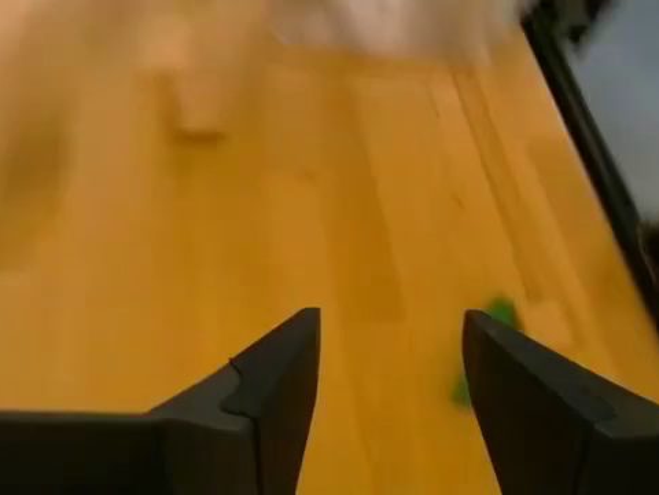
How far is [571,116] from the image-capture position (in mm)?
421

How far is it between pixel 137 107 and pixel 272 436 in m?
0.378

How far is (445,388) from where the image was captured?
0.306 meters

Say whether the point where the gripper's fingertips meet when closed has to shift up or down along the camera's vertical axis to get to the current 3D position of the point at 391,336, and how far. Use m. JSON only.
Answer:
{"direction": "down", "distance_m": 0.044}

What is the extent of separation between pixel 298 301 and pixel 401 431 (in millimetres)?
113

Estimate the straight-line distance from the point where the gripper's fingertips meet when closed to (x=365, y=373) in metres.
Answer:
0.209

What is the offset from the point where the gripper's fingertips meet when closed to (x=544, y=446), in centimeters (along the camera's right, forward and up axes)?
(1.7, -4.3, -1.0)

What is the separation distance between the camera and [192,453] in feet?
0.134

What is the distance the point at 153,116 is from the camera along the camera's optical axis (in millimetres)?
378

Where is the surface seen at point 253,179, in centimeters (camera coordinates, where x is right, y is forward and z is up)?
(-6.1, 36.3, 5.5)

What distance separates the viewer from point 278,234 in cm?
34.5

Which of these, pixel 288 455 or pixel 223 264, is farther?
pixel 223 264

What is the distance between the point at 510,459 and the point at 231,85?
1.263 feet

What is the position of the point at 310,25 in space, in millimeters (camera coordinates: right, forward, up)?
(-17, 429, 214)

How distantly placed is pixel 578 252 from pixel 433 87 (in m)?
0.199

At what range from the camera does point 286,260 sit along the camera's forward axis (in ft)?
1.104

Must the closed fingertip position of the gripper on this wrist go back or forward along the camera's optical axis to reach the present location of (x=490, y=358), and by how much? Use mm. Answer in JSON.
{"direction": "back", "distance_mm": 24}

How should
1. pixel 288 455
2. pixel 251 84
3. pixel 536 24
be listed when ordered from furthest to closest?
pixel 536 24
pixel 251 84
pixel 288 455

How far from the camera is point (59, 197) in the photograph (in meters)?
0.344

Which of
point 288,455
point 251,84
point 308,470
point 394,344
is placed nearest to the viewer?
point 288,455

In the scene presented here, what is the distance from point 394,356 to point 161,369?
0.158 meters

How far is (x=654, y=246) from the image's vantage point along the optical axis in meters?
0.351

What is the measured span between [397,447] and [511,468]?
9.05 inches

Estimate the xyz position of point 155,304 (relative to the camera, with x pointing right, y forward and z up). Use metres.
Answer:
(-0.121, 0.316, -0.040)

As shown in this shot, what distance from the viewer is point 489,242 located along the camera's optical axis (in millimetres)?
357

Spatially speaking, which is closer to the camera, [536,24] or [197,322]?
[197,322]

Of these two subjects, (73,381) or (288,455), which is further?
(73,381)
